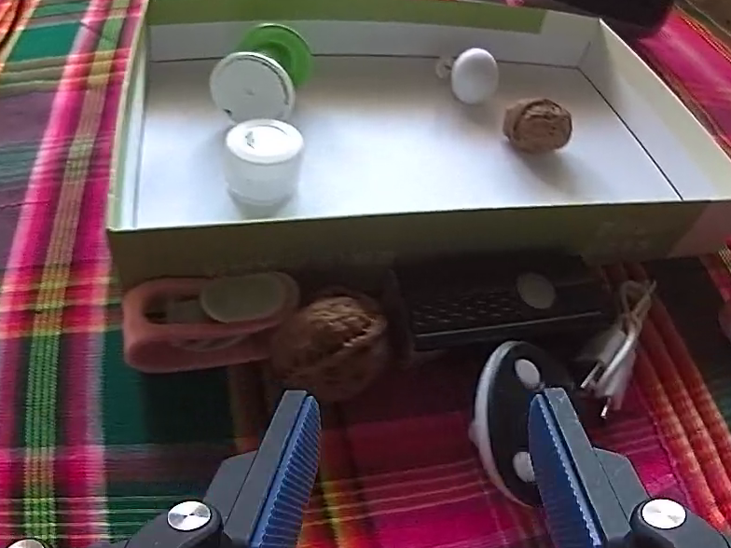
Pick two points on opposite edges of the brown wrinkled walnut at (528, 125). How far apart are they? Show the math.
Real size ≈ 2.9 cm
Edge pixels: (503, 125), (572, 125)
Size in the image = 572 - 503 = 69 px
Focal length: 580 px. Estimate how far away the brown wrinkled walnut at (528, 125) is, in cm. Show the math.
Distance = focal length × real size / size in the image = 580 × 2.9 / 69 = 24.4 cm
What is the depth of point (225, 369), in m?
0.152
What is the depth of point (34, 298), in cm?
14.8
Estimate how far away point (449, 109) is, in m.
0.253
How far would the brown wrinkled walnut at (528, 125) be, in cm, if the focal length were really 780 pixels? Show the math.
Distance = focal length × real size / size in the image = 780 × 2.9 / 69 = 32.8 cm
